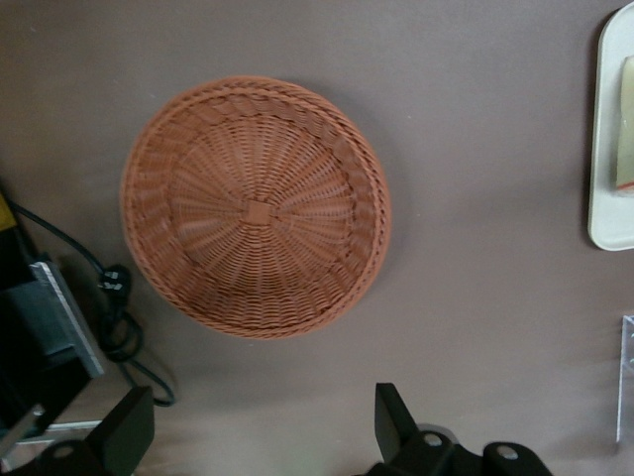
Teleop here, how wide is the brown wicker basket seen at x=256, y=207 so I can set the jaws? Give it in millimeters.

roughly 289 mm

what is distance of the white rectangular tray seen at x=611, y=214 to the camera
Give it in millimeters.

roughly 451 mm

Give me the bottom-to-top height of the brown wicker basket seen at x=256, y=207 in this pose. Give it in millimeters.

roughly 56 mm

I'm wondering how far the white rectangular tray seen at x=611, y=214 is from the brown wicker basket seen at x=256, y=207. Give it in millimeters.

roughly 419 mm

